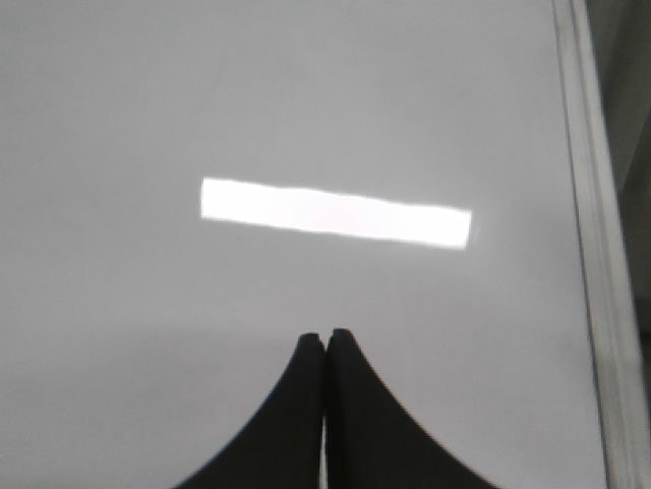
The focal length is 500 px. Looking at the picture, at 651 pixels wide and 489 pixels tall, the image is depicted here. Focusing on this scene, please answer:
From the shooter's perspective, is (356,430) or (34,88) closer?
(356,430)

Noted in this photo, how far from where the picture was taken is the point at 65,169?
336 mm

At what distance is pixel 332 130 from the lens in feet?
1.237

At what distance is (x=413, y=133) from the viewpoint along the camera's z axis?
38.7 centimetres

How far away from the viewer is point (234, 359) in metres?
0.295

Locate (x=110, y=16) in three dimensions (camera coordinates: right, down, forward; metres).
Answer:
(-0.168, -0.171, 0.402)

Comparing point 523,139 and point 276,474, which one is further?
point 523,139

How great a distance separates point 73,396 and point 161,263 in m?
0.087

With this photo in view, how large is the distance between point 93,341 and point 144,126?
0.509 feet

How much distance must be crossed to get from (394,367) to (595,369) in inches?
5.23

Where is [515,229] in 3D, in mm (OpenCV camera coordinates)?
(138, -2, 360)

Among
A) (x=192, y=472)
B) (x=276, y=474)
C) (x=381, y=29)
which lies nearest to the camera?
(x=276, y=474)

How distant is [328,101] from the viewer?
38.9 centimetres

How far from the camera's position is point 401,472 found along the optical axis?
0.209 ft

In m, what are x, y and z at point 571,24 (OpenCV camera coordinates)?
(0.228, -0.190, 0.463)

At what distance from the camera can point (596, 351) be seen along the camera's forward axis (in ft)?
1.081

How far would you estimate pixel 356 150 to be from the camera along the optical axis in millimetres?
372

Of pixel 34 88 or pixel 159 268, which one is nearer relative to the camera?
pixel 159 268

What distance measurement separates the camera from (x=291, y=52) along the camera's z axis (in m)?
0.407

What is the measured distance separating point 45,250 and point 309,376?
273mm

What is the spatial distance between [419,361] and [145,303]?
170 mm

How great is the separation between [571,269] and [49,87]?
1.295 feet

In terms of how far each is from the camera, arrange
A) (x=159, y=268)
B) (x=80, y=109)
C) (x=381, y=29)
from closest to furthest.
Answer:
1. (x=159, y=268)
2. (x=80, y=109)
3. (x=381, y=29)
